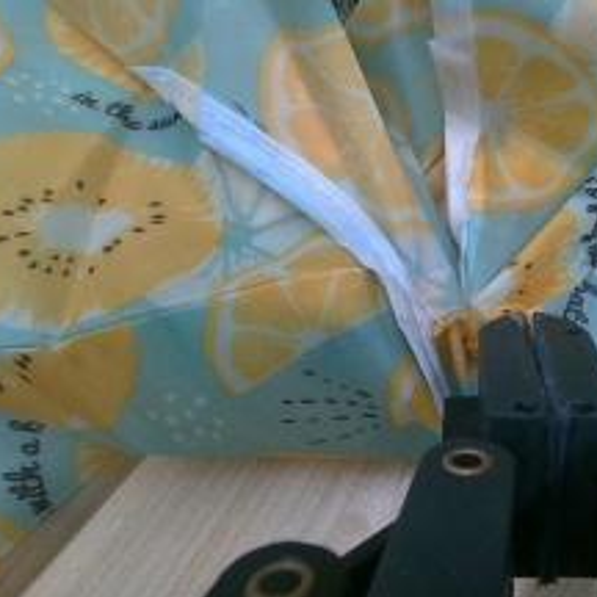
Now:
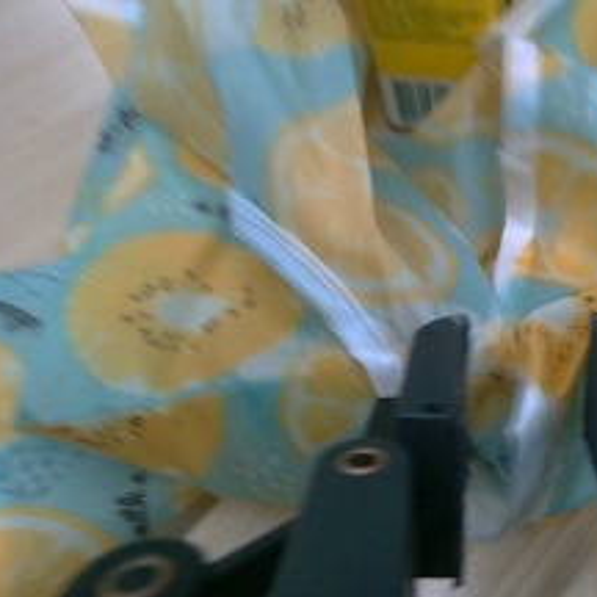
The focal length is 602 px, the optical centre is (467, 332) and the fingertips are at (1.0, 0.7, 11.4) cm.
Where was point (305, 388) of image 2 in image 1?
[234, 315]
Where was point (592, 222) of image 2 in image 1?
[546, 111]
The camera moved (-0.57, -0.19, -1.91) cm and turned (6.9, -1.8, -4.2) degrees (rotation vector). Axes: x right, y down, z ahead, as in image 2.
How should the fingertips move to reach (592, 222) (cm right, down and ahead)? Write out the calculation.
Same point in image 1: (546, 111)
Lens distortion: small
With the camera's turn undone = (546, 111) rotated by (-6.9, 1.8, 4.2) degrees = (575, 196)
Disparity in y = 196 - 222 = -26 px
Pixels from centre = 196 - 332 = -136 px
Depth = (focal length * move down - pixels from centre * move ahead) / disparity = (602 * (-0.19) - (-136) * (-1.91)) / (-26) = (-114.38 - 259.76) / (-26) = -374.14 / (-26) = 14.4 cm
Right of the camera = (x - centre x) * depth / focal length = (592 - 467) * 14.4 / 602 = 3.0 cm
Down from the camera = (y - centre y) * depth / focal length = (222 - 332) * 14.4 / 602 = -2.6 cm
Offset = (right, down, depth) - fingertips = (3.0, -2.6, 14.4) - (1.0, 0.7, 11.4) = (2.0, -3.3, 3.0) cm
Is that point where the fingertips would close? no
